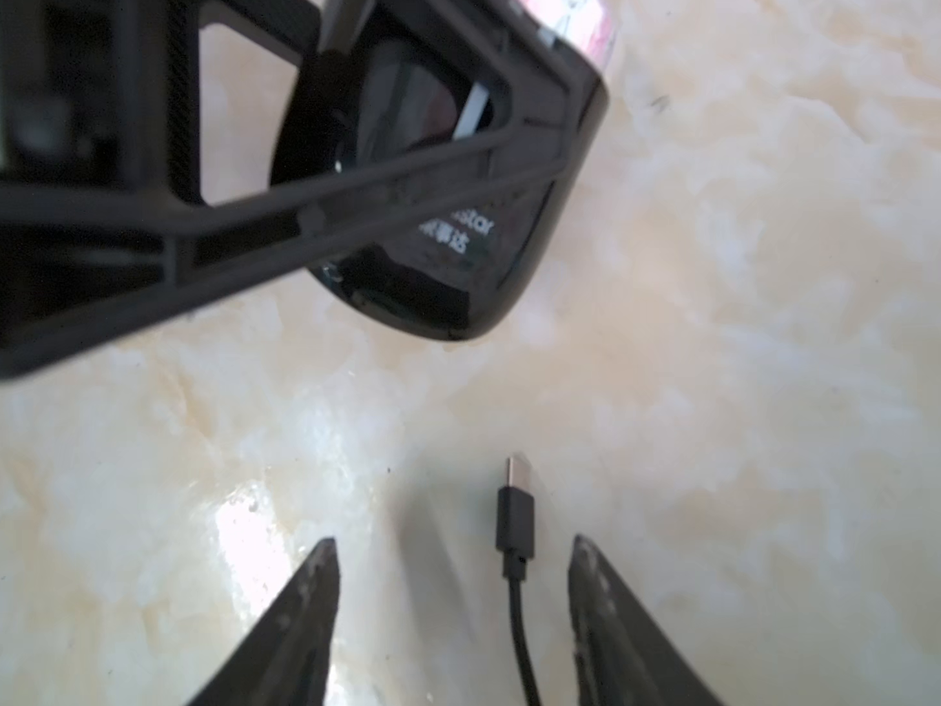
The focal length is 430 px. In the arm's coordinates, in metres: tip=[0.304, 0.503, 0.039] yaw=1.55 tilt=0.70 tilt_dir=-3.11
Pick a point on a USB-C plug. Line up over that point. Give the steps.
USB-C plug: pixel (516, 521)
Going straight down, the gripper lands at: (459, 546)
Gap right in the picture ≈ 0.015 m
Gap up in the picture ≈ 0.006 m
Picture right, in the arm's axes = (cos(yaw), sin(yaw)) = (cos(1.55), sin(1.55)) = (0.021, 1.000)
Picture up, in the arm's axes = (-sin(yaw), cos(yaw)) = (-1.000, 0.021)
Move = gap right · picture right + gap up · picture up = 0.015 · (0.021, 1.000) + 0.006 · (-1.000, 0.021) = (-0.006, 0.015) m
Goal = tip + move = (0.304, 0.503) + (-0.006, 0.015) = (0.298, 0.518) m
Distance to move = √((-0.006)² + 0.015²) = 0.016 m
Lined up to begin with (within 0.02 m)? 0.016 < 0.02, so yes
